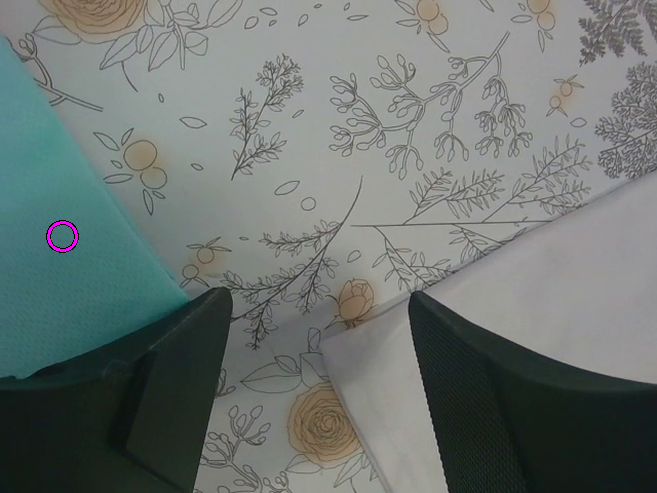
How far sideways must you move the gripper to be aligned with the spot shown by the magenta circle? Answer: 74 mm to the left or so.
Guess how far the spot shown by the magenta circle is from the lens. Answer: 117 mm.
